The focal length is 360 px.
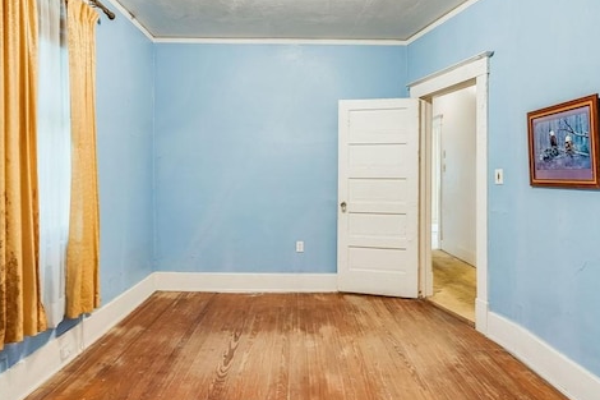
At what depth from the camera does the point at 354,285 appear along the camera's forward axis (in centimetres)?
385

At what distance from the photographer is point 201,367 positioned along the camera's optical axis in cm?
232

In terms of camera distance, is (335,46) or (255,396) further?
(335,46)

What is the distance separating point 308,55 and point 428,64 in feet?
4.09

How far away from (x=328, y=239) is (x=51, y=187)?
265 centimetres

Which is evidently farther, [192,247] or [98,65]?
[192,247]

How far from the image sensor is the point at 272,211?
395 cm

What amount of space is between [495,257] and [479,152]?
839mm

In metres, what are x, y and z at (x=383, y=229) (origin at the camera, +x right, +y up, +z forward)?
(0.87, -0.31, 3.75)

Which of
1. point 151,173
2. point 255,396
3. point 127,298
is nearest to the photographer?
point 255,396

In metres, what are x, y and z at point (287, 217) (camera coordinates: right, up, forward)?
(-0.14, -0.20, 3.96)

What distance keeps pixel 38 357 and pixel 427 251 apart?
10.9 ft

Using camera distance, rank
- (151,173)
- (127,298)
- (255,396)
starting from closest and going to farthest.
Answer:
(255,396), (127,298), (151,173)

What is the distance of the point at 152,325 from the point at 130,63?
237cm

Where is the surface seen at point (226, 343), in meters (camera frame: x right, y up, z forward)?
(-0.55, -1.07, 2.69)

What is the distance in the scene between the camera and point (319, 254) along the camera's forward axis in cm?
397

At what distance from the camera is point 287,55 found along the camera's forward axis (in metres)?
3.88

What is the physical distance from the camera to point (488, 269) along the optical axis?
285cm

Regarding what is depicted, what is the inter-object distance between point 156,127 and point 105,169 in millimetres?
1142

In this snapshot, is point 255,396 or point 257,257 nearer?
point 255,396

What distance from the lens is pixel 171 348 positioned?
8.51ft

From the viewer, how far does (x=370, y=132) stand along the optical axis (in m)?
3.74

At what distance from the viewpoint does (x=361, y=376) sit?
2230mm
